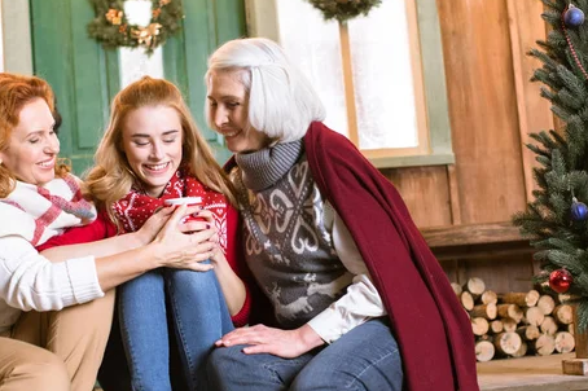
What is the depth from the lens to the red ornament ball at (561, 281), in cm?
286.3
